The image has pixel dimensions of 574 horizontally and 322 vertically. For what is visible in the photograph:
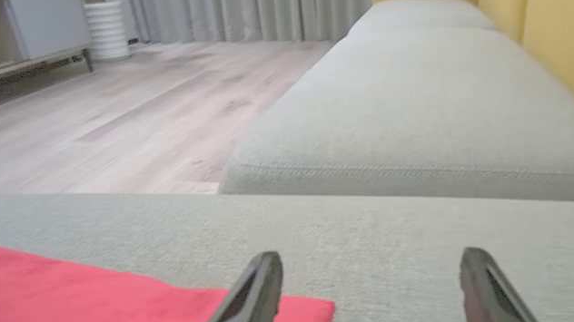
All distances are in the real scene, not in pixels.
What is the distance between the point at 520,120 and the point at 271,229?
1.378 feet

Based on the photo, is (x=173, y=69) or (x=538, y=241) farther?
(x=173, y=69)

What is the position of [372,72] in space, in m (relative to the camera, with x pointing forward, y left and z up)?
(0.861, -0.163, 0.167)

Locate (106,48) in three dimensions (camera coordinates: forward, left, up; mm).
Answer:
(3280, 1153, 716)

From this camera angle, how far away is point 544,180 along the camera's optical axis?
492mm

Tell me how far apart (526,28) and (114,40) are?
2713 millimetres

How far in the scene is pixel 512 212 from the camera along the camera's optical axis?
0.348 m

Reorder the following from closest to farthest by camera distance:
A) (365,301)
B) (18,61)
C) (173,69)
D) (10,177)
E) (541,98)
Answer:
(365,301)
(541,98)
(10,177)
(18,61)
(173,69)

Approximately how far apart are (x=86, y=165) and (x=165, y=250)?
4.563 ft

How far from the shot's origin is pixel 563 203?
0.361 m

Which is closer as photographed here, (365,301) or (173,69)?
(365,301)

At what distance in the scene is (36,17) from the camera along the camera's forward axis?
8.750 feet

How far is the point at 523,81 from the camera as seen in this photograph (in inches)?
29.91

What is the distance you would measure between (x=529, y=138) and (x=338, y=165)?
24.9 cm

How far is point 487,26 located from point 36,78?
8.624 ft

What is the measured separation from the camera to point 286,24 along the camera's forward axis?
3688 millimetres

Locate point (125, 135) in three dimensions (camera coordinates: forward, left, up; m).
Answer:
(1.837, 0.595, 0.087)

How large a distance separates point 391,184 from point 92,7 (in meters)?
3.070

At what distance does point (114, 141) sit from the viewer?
1.806 meters

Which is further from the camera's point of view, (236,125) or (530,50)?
(236,125)

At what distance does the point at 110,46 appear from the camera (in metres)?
3.286

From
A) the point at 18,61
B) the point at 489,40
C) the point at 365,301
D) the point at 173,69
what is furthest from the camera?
the point at 173,69

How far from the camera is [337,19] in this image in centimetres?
356.2
